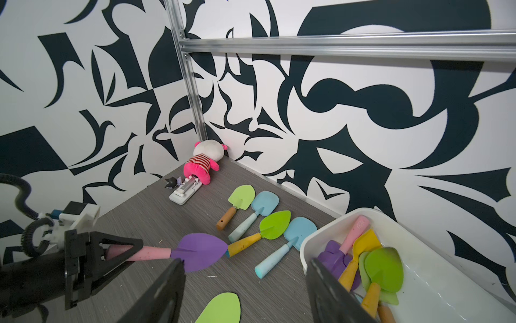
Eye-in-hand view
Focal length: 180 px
* **forward gripper travel left to the purple shovel at pixel column 201, row 248:** 188mm
* **the purple shovel at pixel column 201, row 248 lateral position vs fingertips:** left 96mm
